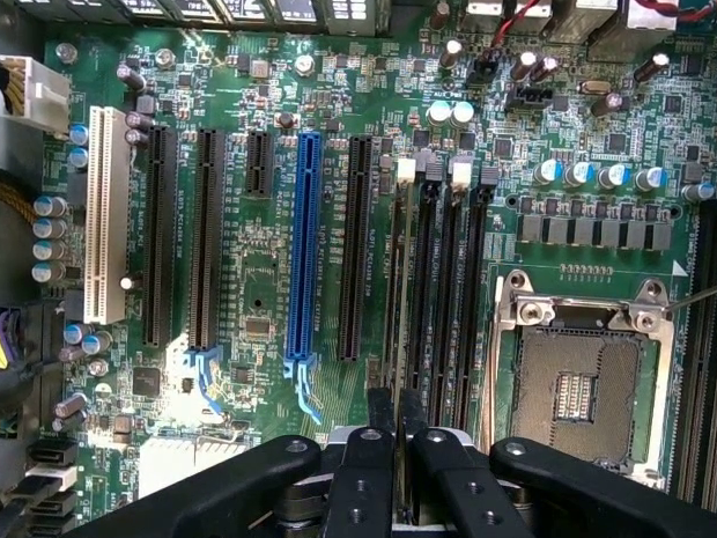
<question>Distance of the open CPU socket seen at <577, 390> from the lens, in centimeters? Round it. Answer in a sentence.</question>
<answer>The open CPU socket seen at <577, 390> has a depth from the camera of 19cm.</answer>
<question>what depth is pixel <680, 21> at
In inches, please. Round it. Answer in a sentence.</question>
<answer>The distance from the camera to pixel <680, 21> is 7in.</answer>
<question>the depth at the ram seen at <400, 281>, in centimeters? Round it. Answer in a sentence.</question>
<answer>From the viewpoint of this photo, the ram seen at <400, 281> is 18cm away.</answer>
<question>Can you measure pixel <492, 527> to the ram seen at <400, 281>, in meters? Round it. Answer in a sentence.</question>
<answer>The distance from pixel <492, 527> to the ram seen at <400, 281> is 0.12m.</answer>
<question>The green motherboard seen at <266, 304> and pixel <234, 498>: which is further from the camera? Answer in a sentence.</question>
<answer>Out of the green motherboard seen at <266, 304> and pixel <234, 498>, the one further from the camera is the green motherboard seen at <266, 304>.</answer>
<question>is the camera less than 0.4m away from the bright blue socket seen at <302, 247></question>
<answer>yep</answer>
